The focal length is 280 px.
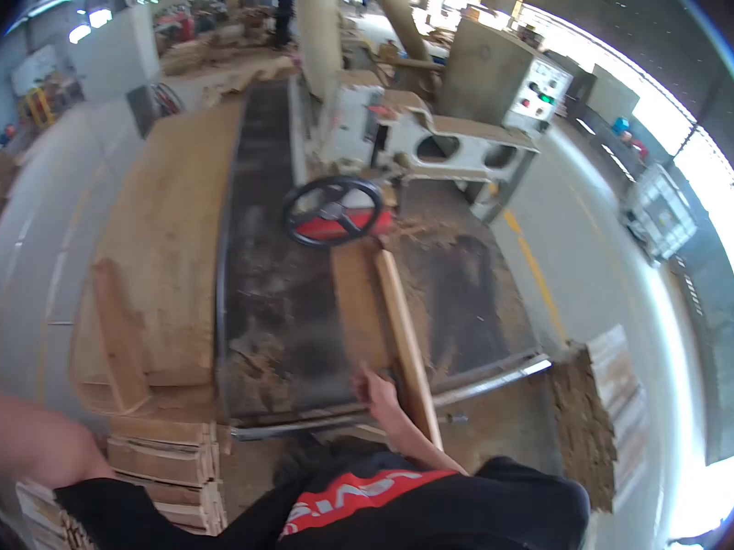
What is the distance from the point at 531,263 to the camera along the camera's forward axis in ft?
7.148

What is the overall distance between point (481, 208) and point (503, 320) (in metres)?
0.466

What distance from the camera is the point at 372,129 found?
61.6 centimetres

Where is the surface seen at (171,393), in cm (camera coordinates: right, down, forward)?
(-46.2, 27.7, 50.5)

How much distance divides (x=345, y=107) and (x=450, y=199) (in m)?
0.537

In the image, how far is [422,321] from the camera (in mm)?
713

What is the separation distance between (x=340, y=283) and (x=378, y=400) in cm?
31.0

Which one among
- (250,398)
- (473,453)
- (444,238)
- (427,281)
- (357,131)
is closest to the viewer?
(250,398)

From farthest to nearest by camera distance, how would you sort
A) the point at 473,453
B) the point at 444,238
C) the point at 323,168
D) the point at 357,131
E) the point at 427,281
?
the point at 473,453 > the point at 444,238 > the point at 427,281 > the point at 323,168 > the point at 357,131

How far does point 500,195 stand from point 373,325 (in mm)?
765

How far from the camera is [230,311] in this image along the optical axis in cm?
64.0

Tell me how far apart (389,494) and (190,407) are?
1.816 ft

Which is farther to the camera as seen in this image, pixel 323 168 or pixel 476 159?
pixel 476 159

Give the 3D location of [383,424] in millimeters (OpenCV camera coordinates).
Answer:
(35, 295, 505)

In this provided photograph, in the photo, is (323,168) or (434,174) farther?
(434,174)

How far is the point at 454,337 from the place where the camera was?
697 millimetres

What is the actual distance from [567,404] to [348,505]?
1.450m

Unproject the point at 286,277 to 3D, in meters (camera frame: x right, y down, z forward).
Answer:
(-0.208, 0.005, 0.717)

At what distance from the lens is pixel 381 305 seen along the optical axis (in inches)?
27.34

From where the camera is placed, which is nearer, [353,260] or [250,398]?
[250,398]

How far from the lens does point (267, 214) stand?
2.660 ft

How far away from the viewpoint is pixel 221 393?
558mm

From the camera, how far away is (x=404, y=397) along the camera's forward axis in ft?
1.906
